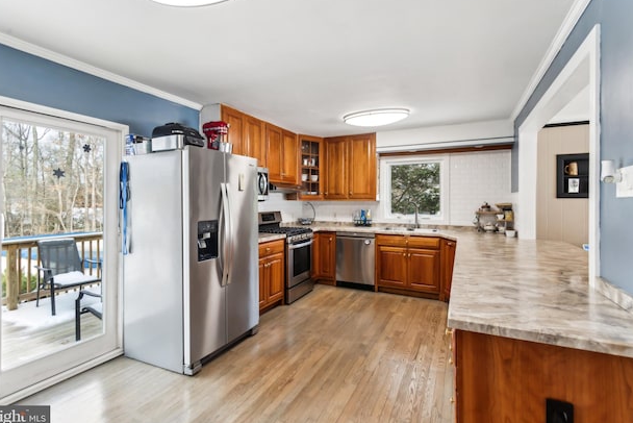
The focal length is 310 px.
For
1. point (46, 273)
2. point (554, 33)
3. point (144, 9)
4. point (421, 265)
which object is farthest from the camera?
point (421, 265)

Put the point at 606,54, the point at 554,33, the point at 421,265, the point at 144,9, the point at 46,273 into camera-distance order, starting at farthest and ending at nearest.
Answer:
the point at 421,265 > the point at 46,273 > the point at 554,33 > the point at 144,9 > the point at 606,54

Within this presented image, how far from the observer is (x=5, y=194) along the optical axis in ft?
6.81

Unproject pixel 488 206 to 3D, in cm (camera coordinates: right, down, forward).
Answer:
(234, -7, 431)

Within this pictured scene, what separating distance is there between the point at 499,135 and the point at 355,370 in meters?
3.46

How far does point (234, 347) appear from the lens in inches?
111

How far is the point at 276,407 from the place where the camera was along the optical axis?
6.57ft

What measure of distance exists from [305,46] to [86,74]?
5.66 feet

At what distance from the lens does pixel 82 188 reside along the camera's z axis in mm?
2529

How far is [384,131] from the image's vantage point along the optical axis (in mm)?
4750

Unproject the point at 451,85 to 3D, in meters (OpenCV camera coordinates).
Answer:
(1.23, -1.15, 2.88)

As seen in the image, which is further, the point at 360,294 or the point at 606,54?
the point at 360,294

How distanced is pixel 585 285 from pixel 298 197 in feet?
12.8

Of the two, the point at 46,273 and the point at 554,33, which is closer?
the point at 554,33

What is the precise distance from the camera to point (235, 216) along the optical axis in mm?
2829

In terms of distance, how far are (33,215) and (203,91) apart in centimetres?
169

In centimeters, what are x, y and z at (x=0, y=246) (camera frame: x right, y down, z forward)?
(-203, 22, 199)

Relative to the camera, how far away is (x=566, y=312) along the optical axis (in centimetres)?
118

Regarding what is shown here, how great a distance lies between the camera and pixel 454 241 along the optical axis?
12.6 feet

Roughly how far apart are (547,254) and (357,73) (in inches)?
81.4

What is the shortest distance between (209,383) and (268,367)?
1.47 feet

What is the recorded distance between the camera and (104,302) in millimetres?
2654
